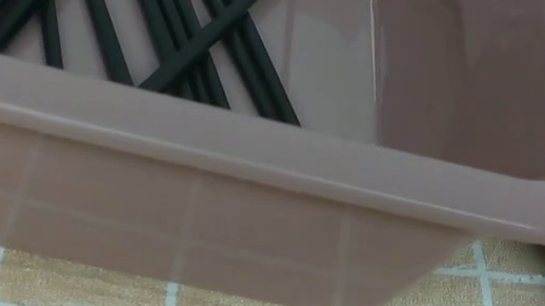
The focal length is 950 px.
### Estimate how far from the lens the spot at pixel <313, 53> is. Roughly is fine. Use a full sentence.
The camera sees the spot at pixel <313, 53> at a depth of 36 centimeters.

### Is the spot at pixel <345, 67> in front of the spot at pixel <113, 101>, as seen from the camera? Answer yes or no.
No.

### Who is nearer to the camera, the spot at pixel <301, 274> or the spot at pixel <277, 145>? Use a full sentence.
Of the spot at pixel <301, 274> and the spot at pixel <277, 145>, the shallower in depth is the spot at pixel <277, 145>.

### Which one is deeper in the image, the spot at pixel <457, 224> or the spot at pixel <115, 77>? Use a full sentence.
Comparing the spot at pixel <115, 77> with the spot at pixel <457, 224>, the object at greater depth is the spot at pixel <115, 77>.

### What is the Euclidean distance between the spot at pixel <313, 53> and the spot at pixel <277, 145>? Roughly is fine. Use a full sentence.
Measured in 3D, the distance from the spot at pixel <313, 53> to the spot at pixel <277, 145> is 18 centimeters.

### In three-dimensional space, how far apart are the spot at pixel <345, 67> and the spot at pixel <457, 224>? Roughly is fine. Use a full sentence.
distance from the spot at pixel <345, 67> to the spot at pixel <457, 224> is roughly 17 centimeters

